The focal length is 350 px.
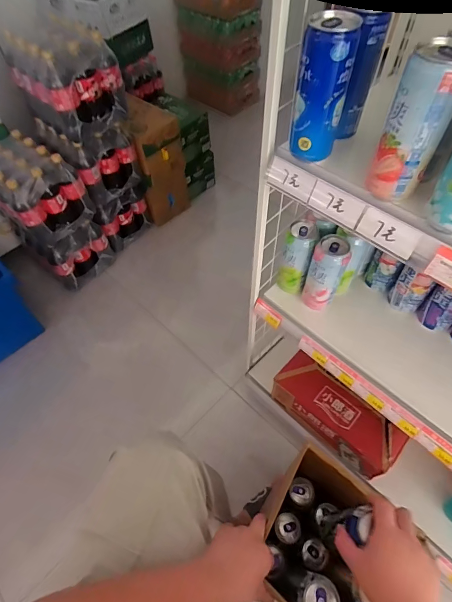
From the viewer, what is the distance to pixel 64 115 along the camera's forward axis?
1.05 metres

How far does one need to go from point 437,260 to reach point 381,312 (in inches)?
15.70

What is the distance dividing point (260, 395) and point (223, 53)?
1.95 metres

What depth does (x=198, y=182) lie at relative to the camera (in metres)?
1.69

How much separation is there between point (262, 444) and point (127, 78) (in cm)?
157.4

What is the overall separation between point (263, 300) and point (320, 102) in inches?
17.62

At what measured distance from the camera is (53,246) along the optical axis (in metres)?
1.25

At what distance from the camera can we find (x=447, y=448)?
59.5cm

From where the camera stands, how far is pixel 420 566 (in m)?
0.43

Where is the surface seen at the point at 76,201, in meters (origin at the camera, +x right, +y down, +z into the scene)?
(-0.519, -0.345, 1.203)

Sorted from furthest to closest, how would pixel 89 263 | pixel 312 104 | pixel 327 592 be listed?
1. pixel 89 263
2. pixel 327 592
3. pixel 312 104

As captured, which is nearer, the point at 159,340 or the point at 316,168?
the point at 316,168

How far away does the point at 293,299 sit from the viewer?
2.547 ft

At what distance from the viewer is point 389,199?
39.8 cm

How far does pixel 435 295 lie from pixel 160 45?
2014 millimetres

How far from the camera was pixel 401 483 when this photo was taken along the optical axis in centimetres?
105.7

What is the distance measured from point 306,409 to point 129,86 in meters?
1.50

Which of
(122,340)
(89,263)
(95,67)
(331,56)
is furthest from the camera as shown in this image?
(122,340)

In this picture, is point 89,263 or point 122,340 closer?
point 89,263

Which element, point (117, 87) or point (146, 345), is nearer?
point (117, 87)

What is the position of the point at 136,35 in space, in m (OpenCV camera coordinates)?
(-0.377, -1.120, 1.459)

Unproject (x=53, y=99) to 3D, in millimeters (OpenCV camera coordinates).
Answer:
(-520, -606, 1040)

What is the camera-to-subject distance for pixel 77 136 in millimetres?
1111
